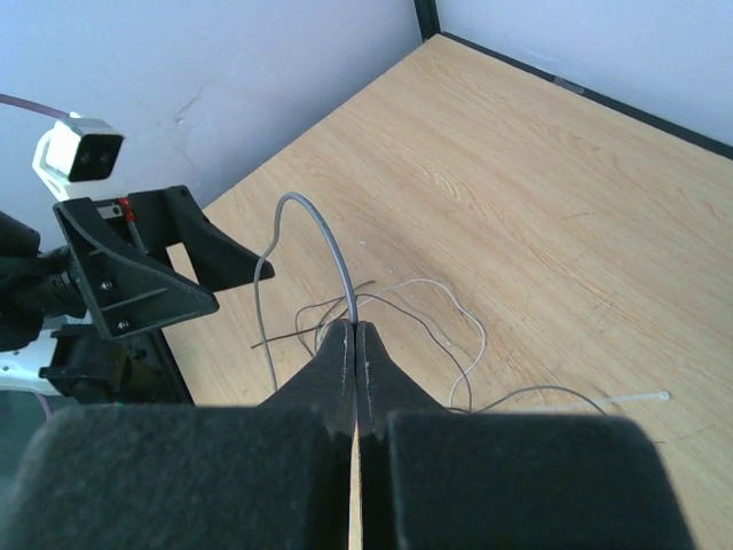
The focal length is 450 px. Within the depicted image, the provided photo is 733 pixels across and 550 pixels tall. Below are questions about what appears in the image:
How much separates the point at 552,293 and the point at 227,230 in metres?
0.519

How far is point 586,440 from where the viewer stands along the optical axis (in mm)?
32

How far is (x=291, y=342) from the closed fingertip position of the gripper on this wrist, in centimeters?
46.6

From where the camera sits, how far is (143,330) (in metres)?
0.308

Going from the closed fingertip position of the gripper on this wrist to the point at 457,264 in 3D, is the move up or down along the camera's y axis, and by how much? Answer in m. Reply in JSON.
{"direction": "up", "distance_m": 0.036}

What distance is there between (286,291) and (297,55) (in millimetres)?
439

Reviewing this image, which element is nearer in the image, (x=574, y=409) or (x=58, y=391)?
(x=574, y=409)

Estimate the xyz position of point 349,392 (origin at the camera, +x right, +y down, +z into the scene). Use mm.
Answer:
(-4, 22, 87)

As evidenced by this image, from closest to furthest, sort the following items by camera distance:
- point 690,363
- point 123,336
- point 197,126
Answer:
point 123,336 → point 690,363 → point 197,126

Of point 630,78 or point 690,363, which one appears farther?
point 630,78

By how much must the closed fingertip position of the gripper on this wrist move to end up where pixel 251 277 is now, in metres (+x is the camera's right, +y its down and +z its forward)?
(-0.096, -0.018, 0.240)

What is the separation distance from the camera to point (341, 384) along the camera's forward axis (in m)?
0.090

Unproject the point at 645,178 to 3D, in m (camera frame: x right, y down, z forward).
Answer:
(0.345, -0.124, 0.556)

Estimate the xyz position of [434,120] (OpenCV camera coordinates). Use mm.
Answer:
(106, -256, 731)

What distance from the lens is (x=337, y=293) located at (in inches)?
24.27

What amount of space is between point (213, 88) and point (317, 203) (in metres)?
0.266

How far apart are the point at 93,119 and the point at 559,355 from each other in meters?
0.484

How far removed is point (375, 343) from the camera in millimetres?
120

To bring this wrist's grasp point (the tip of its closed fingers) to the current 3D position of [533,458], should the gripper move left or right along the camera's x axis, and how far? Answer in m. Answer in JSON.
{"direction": "right", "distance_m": 0.017}

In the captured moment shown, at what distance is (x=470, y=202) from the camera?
24.57 inches

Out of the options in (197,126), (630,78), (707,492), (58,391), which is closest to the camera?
(707,492)

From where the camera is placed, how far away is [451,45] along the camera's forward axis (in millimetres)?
823

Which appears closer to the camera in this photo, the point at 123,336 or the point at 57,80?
the point at 123,336

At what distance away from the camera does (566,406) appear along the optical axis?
1.489ft

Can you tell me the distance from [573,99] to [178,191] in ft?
1.882

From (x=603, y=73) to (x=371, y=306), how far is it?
482 mm

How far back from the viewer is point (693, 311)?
460mm
